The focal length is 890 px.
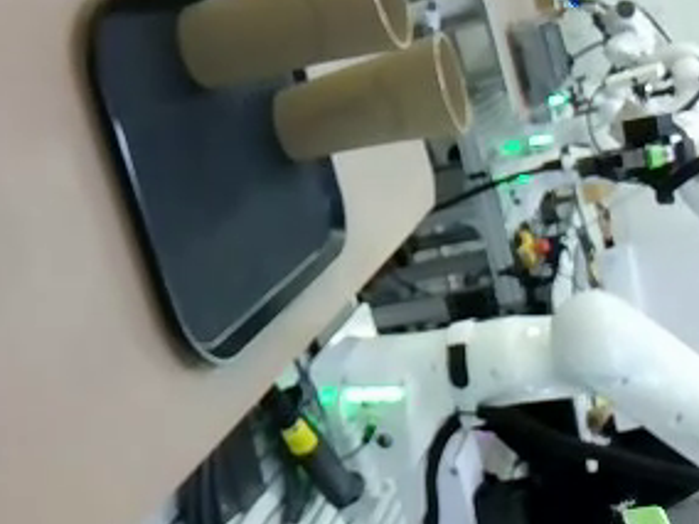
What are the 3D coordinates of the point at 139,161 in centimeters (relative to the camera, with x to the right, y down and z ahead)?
(-13.6, -6.5, 56.8)

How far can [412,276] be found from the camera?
300.0 centimetres

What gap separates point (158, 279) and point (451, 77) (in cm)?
32.5

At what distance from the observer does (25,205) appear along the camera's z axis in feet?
1.508

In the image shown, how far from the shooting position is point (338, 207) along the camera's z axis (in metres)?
0.864

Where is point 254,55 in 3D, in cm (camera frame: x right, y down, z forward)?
(-6.7, -14.7, 62.8)

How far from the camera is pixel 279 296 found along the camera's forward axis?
0.710m

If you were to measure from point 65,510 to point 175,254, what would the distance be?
0.202m

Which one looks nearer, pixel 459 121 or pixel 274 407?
pixel 459 121

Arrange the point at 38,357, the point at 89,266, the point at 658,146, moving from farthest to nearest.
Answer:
1. the point at 658,146
2. the point at 89,266
3. the point at 38,357

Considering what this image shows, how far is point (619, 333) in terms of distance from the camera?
98.7 cm

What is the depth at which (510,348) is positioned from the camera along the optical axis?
107.7 centimetres

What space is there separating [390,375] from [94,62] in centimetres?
67.9

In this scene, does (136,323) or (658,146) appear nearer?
(136,323)

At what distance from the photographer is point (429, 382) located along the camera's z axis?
1.102 meters

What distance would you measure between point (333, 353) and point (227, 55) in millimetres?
588

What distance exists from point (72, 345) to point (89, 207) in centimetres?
8.7

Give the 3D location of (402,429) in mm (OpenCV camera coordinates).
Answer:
(68, 212, 1127)

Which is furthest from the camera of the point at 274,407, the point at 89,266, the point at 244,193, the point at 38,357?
the point at 274,407

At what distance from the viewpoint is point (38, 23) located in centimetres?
49.5

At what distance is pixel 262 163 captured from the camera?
73.9 centimetres

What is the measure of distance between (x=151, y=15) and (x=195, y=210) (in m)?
0.143

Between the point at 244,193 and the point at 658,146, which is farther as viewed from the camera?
the point at 658,146
